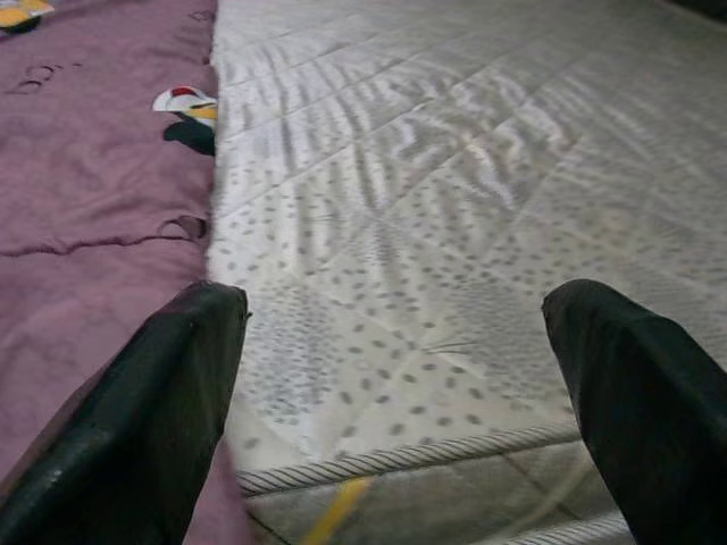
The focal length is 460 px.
Input: I want to know how far the spot at pixel (117, 106) is from the camera. Report lengths in cm. Tell me briefly.
Output: Roughly 42.6 cm from the viewpoint.
Input: The spot at pixel (314, 136) — depth? Report lengths in cm. Tell me briefly.
Output: Roughly 48.0 cm.
Input: So how far away from us is the spot at pixel (200, 176) in this picture? Report lengths in cm. Tell me briefly.
Output: Roughly 36.7 cm from the viewpoint.
Input: Is the spot at pixel (571, 486) further back in the scene than the spot at pixel (668, 283)?
Output: No
Input: Taking 40 cm as the threshold, is the spot at pixel (519, 42) beyond it from the camera?
Output: Yes
Input: What is the distance between the camera and the spot at pixel (99, 209)? Report lengths in cm. Answer in a sentence.
Output: The depth is 30.5 cm.
